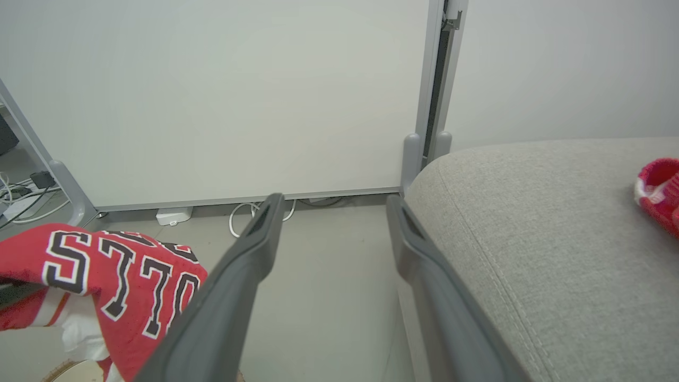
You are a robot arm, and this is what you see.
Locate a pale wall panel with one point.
(212,79)

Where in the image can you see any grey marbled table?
Not in view

